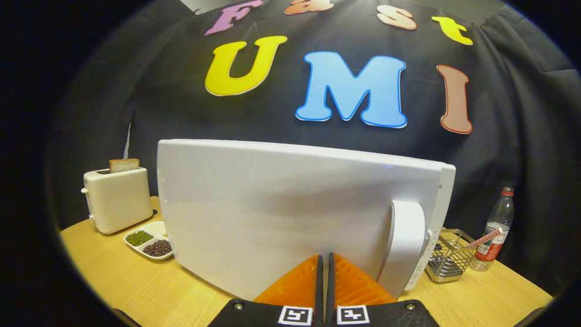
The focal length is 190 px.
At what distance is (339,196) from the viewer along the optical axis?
134 mm

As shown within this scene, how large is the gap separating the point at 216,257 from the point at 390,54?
75.4cm

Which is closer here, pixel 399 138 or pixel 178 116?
pixel 399 138

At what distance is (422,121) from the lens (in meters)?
0.461

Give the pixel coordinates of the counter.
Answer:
(142, 295)

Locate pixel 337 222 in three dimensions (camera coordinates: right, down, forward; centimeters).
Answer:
(3.4, 5.1, 13.5)

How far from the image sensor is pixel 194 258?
20.3 cm

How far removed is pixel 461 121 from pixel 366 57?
399 millimetres

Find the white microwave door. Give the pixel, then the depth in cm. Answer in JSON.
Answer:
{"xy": [277, 207], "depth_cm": 14.9}

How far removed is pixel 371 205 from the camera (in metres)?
0.128

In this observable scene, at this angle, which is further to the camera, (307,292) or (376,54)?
(376,54)

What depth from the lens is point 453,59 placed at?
423 mm

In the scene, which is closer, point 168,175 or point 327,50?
point 168,175

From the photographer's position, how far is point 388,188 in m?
0.124

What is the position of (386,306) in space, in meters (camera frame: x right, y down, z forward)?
(0.038, 0.071, 0.052)

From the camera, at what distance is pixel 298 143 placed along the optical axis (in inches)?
21.85

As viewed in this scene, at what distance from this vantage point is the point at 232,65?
24.28 inches

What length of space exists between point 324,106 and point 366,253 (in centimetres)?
49.5

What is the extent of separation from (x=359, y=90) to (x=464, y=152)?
40.3 centimetres
